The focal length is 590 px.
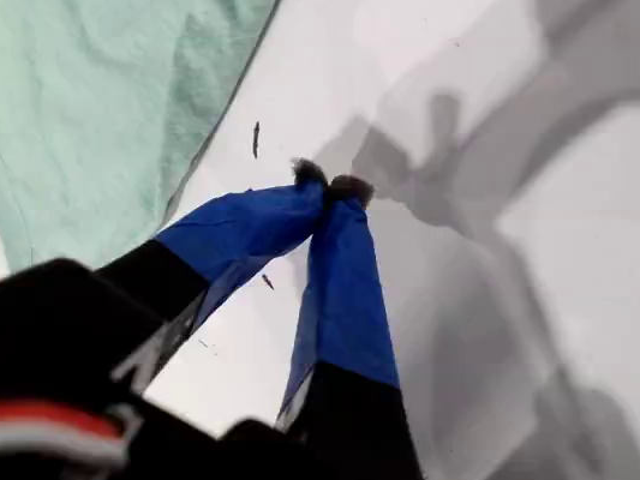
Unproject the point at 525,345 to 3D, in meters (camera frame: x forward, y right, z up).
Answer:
(0.160, 0.056, -0.029)

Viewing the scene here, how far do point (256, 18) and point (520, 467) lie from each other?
156mm

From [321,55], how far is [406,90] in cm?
3.1

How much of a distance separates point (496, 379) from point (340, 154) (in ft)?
0.264

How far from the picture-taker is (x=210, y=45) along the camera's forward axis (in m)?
0.202

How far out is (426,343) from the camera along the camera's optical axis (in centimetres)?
17.9

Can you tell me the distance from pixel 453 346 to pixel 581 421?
3.8cm

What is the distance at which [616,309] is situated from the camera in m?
0.143

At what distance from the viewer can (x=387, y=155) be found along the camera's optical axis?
0.562ft

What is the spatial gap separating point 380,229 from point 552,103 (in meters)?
0.061

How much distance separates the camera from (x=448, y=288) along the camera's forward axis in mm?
170

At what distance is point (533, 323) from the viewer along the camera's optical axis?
157 millimetres

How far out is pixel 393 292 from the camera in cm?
18.2

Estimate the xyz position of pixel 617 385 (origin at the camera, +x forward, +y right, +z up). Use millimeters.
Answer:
(147, 74, -36)

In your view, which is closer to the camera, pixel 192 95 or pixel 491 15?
pixel 491 15

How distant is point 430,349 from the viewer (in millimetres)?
179

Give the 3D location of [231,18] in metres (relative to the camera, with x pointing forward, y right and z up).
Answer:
(0.192, -0.029, 0.072)

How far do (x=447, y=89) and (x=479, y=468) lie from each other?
4.40 inches

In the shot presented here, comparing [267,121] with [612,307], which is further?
[267,121]

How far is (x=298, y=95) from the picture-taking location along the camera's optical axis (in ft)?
0.611
